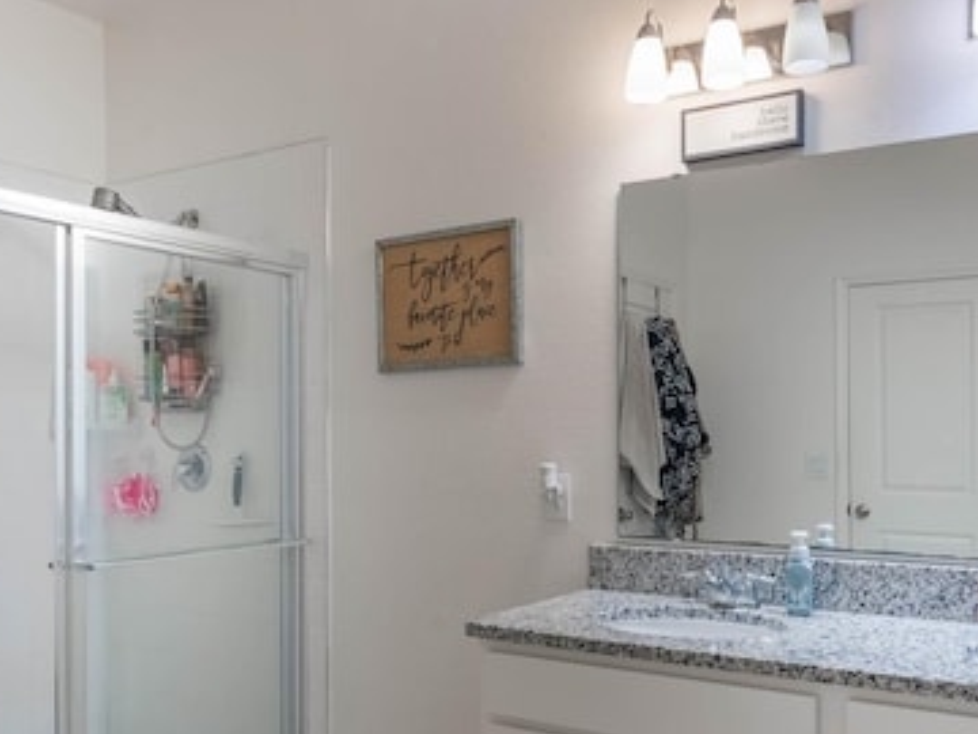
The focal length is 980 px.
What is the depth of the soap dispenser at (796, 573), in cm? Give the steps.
Edges: (798, 530), (798, 616)
True size ≈ 18.6 cm
Size in pixels = 616 - 530 = 86 px
Distance = focal length * true size / size in pixels = 980 * 18.6 / 86 = 212.0 cm
